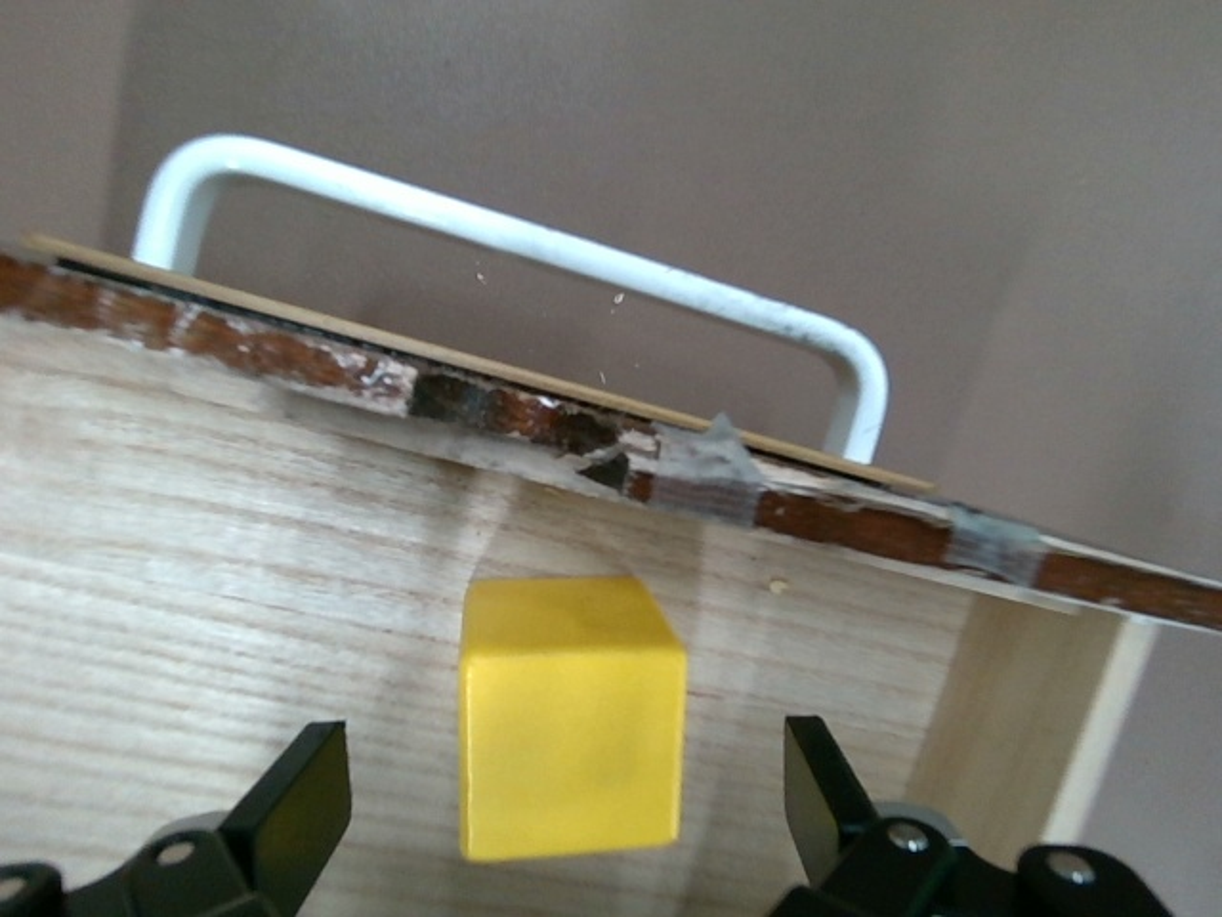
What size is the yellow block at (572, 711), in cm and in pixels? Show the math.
True size ~ 6.5 cm
Edges: (572, 577), (572, 854)
Apparent size = 854 - 577 = 277 px
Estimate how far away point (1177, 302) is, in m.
0.333
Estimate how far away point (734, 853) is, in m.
0.224
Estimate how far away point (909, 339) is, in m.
0.320
